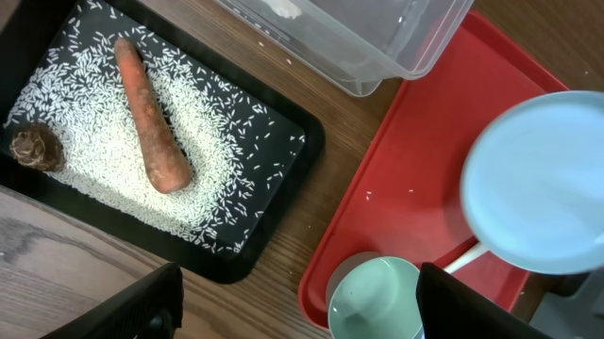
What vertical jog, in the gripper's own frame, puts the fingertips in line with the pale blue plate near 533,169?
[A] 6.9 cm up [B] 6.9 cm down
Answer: B
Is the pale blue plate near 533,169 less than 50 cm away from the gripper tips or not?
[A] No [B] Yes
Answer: B
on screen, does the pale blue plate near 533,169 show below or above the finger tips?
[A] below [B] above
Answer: B
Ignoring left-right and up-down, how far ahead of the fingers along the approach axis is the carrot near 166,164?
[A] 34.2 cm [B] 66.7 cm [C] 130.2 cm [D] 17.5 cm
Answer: D
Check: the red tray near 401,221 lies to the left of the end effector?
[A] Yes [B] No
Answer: B
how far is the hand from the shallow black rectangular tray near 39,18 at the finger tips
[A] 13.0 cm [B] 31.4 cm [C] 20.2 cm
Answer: B
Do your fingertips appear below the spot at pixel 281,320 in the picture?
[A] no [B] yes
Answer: A
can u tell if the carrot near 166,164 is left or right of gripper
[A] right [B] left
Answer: B
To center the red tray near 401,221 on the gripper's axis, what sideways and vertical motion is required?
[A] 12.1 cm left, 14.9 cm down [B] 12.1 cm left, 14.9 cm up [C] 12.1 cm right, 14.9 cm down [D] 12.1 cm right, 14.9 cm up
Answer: C
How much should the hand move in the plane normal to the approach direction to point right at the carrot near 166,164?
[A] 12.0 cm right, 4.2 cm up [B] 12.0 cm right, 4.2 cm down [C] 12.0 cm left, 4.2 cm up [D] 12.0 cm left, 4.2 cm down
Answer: D
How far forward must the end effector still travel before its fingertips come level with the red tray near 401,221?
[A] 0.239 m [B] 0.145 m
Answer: A
